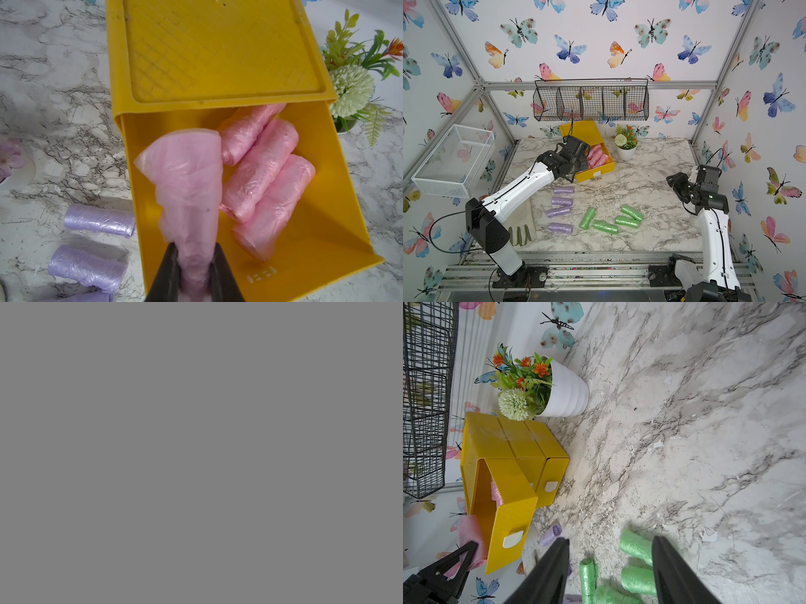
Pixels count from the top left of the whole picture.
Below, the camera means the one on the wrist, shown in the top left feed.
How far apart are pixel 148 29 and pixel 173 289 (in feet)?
0.490

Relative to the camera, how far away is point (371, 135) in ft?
0.948

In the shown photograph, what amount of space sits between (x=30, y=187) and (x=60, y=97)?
0.157 metres

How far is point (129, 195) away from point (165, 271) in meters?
0.256

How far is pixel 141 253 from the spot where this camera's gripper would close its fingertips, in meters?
0.034

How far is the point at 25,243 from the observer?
0.782 feet

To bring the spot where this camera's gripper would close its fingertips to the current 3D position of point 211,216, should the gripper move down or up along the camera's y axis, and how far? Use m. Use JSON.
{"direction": "up", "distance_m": 0.025}

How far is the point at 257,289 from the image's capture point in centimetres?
13.3

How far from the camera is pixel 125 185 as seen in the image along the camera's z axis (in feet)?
0.975

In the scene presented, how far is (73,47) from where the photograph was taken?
1.093 feet

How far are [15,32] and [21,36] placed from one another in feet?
0.041

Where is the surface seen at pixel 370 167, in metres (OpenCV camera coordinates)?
(0.433, 0.041, 0.465)

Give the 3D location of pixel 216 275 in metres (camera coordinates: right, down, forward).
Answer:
(0.006, 0.046, 0.066)

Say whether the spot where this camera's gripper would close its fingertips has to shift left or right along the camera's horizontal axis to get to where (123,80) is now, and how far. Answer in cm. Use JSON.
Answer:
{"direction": "left", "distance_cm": 4.5}

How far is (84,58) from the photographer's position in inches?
13.13

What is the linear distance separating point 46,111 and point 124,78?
29.6cm

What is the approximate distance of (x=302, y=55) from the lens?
0.162 meters

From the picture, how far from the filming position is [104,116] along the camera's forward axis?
31.7 cm

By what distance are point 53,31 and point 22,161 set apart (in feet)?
0.931

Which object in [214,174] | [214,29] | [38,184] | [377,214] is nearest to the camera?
[214,174]

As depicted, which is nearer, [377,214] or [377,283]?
[377,283]

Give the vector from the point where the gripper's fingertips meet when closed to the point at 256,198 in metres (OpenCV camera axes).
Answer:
(0.055, -0.012, 0.063)

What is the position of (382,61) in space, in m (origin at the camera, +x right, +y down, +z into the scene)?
(0.248, -0.116, 0.252)

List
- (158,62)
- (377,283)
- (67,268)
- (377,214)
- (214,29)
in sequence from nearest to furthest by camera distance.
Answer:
(158,62), (214,29), (67,268), (377,283), (377,214)

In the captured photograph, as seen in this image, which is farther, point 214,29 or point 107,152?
point 107,152

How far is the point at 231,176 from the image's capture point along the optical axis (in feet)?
0.563
